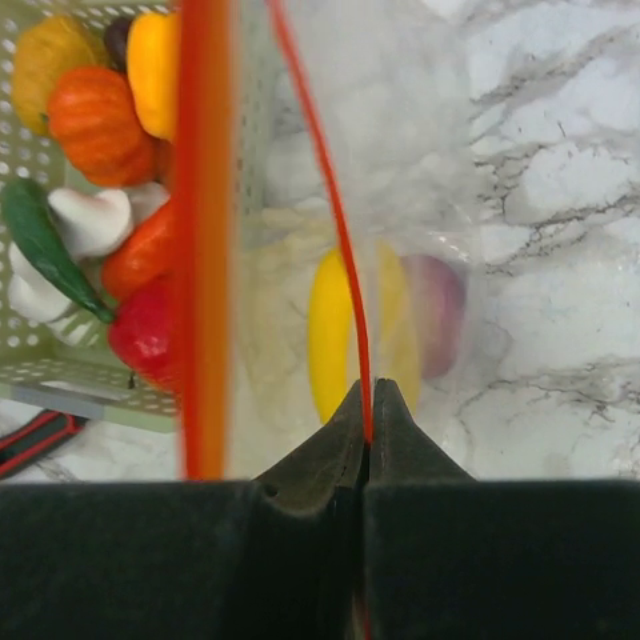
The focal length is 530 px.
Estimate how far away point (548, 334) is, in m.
0.341
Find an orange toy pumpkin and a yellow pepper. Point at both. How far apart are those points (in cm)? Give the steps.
Orange toy pumpkin: at (94, 123), depth ≈ 33.7 cm
Yellow pepper: at (152, 39), depth ≈ 32.8 cm
Difference across the image ≈ 6.5 cm
Depth difference = 33.7 - 32.8 = 0.9 cm
Straight-line distance = sqrt(difference across the image^2 + depth difference^2) = sqrt(6.5^2 + 0.9^2) = 6.6 cm
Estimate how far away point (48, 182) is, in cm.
42.5
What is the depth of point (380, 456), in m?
0.089
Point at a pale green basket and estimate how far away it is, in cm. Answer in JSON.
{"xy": [23, 366], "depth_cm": 40.4}
